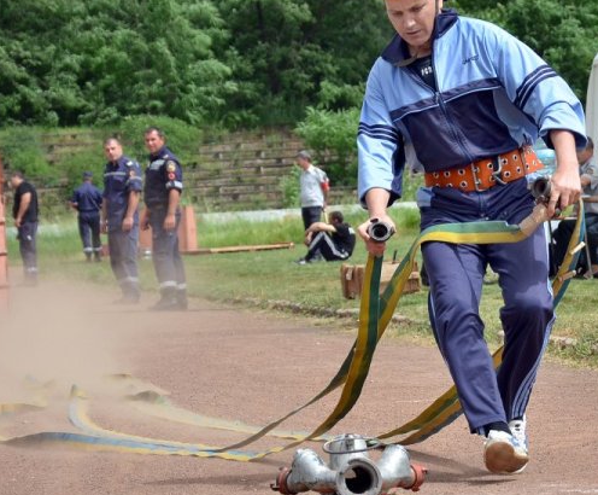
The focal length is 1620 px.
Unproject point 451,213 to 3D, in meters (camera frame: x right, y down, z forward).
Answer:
(0.60, -0.14, 6.37)

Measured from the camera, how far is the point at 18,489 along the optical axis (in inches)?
254

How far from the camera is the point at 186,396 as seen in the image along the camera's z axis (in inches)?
388

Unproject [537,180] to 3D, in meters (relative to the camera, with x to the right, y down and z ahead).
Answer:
(0.89, -0.25, 6.03)

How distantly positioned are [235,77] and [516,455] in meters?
57.3

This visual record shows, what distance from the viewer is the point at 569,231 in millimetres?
17541

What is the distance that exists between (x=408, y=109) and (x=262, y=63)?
57.4 m

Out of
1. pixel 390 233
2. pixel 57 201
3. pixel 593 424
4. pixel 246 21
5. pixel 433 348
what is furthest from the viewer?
pixel 246 21

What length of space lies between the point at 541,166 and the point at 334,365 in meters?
5.10

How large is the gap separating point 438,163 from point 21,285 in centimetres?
2053

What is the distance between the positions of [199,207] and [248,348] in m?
35.3

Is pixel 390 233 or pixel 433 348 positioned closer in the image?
pixel 390 233

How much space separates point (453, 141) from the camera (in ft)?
20.6

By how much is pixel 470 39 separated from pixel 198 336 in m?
8.55

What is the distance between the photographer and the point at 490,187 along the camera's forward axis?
6313 millimetres

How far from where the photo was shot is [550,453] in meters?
6.78

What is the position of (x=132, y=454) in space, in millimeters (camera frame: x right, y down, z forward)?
(-748, 926, 7258)

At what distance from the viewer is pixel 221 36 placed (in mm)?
61468

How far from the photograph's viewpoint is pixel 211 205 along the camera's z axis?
1931 inches

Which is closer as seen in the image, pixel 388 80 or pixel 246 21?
pixel 388 80

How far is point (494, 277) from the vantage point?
1913 cm

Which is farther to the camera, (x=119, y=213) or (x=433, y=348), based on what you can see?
(x=119, y=213)

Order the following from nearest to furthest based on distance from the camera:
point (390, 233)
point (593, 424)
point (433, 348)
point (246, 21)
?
point (390, 233) < point (593, 424) < point (433, 348) < point (246, 21)
